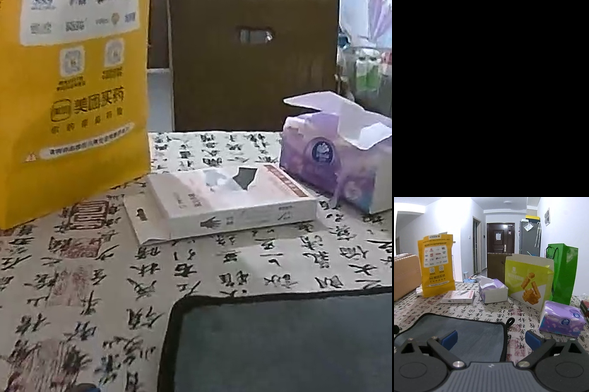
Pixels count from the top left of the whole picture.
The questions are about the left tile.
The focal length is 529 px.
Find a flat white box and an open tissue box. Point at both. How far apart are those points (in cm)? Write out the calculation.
Flat white box: at (234, 205), depth ~ 42.6 cm
Open tissue box: at (361, 156), depth ~ 45.6 cm
Difference in the image plane ~ 12.0 cm
Depth difference = 45.6 - 42.6 = 3.0 cm
Distance = sqrt(difference in the image plane**2 + depth difference**2) = sqrt(12.0**2 + 3.0**2) = 12.4 cm
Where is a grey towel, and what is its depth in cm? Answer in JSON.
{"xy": [382, 355], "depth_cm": 29.3}
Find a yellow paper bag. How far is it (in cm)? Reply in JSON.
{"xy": [50, 71], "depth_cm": 36.6}
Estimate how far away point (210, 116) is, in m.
1.174
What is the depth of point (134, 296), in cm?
35.0
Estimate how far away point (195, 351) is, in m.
0.279
